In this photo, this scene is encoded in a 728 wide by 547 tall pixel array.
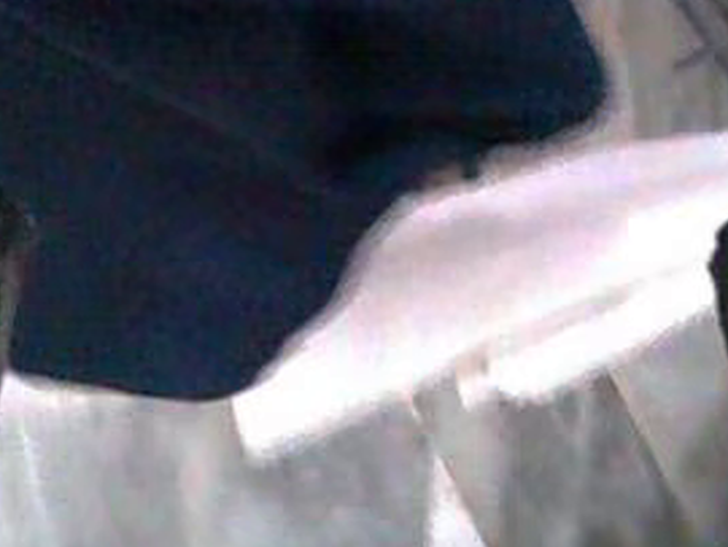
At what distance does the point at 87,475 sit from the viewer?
0.854 meters

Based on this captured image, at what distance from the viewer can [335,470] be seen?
0.990 meters

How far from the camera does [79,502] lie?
84.4 centimetres

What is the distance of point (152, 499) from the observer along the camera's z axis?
879 mm

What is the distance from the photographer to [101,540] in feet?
2.774
